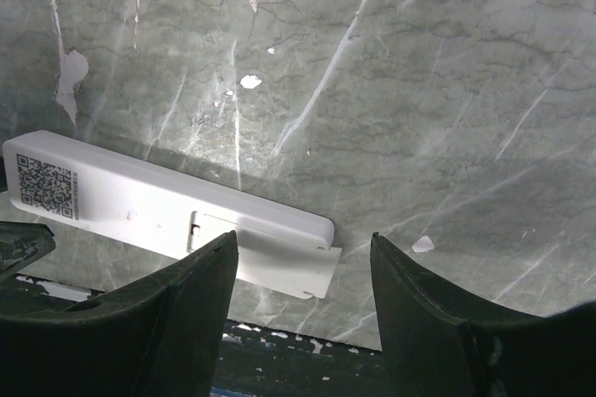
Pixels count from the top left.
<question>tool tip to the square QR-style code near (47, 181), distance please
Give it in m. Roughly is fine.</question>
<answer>Approx. 0.12 m</answer>
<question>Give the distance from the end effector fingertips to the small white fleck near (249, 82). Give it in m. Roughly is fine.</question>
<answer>Approx. 0.07 m</answer>
